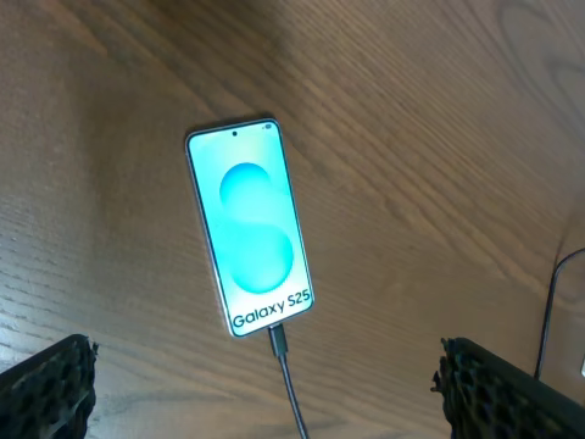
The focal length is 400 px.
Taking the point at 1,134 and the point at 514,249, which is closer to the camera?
the point at 1,134

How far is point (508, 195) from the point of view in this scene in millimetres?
438

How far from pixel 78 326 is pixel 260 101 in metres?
0.190

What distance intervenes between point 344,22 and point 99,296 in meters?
0.271

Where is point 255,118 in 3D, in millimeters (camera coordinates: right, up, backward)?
(-27, 72, -282)

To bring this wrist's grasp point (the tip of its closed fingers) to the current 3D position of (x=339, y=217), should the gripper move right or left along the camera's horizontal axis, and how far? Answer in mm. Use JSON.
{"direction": "right", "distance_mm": 45}

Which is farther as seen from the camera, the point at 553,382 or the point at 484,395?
the point at 553,382

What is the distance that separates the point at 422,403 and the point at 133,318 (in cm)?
29.3

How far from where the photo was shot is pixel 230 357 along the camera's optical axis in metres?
0.284

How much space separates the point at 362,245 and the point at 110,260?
19.9cm

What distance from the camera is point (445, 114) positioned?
0.381 m

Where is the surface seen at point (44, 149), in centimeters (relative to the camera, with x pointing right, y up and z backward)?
(-14.2, 4.0, -21.6)

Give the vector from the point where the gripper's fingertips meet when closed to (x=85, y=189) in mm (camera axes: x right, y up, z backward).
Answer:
(-116, 52, -134)

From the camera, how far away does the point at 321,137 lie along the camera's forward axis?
1.021 feet

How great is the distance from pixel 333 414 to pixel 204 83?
282 mm

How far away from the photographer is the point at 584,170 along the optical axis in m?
0.514

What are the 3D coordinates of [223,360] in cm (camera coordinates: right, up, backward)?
(-5.0, -10.1, -28.2)

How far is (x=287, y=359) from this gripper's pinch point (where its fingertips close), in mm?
227

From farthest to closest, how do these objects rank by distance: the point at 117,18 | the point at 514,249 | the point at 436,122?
the point at 514,249 > the point at 436,122 > the point at 117,18

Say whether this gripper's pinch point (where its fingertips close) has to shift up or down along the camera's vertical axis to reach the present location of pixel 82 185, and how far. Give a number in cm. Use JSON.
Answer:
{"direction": "up", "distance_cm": 5.4}

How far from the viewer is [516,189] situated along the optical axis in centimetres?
44.5

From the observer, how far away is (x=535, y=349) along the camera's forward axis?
0.485 meters

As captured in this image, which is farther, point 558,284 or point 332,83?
point 558,284

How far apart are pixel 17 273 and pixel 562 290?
0.571m

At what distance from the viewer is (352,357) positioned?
1.125ft

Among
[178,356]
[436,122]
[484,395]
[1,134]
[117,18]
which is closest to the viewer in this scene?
[484,395]

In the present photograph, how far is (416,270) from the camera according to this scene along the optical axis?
37.4 cm
